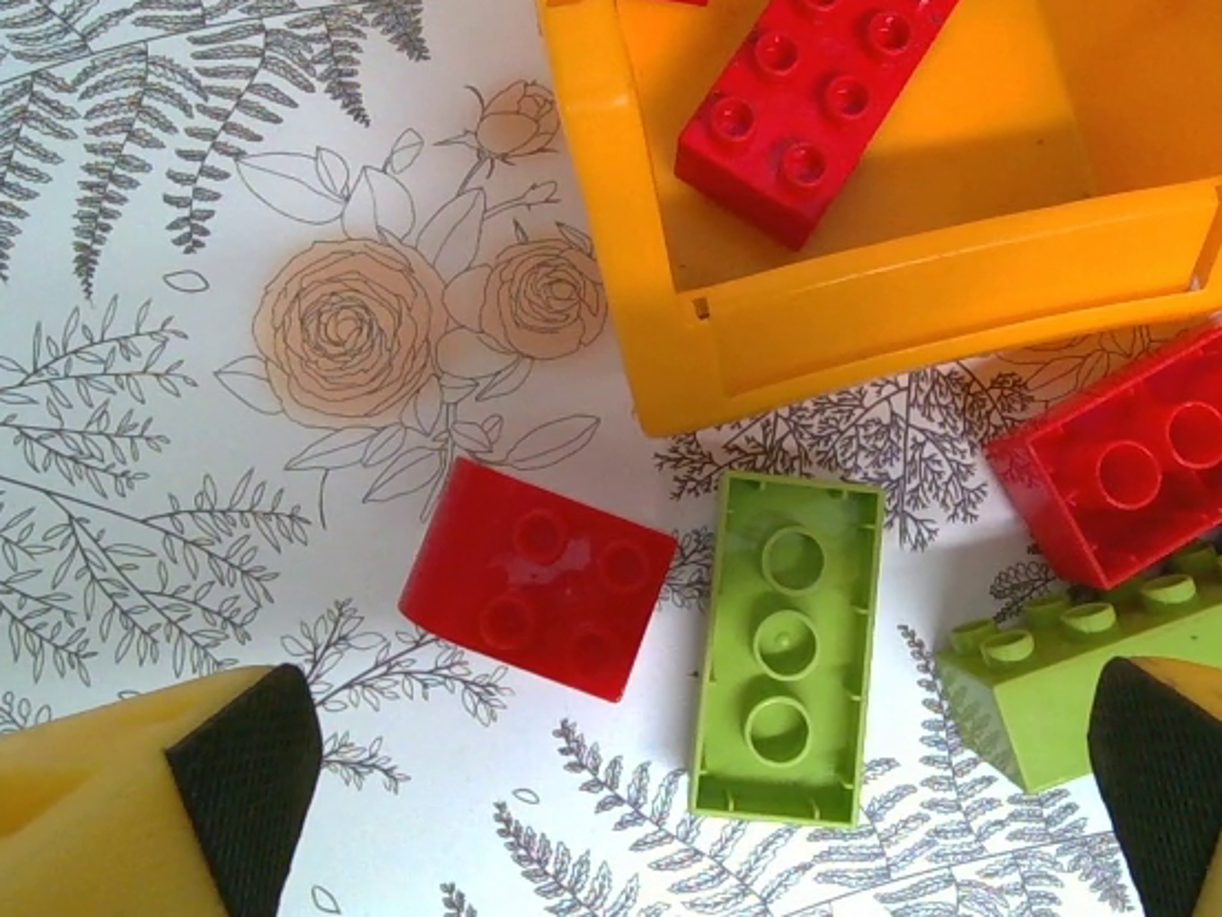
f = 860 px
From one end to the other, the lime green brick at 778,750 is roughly 0.064 m.
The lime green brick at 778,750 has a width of 0.031 m.
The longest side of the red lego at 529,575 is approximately 0.046 m.
